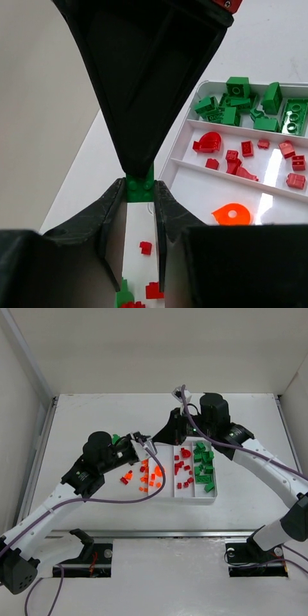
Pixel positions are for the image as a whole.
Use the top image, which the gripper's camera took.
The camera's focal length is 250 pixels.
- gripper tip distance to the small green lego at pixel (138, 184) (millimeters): 7
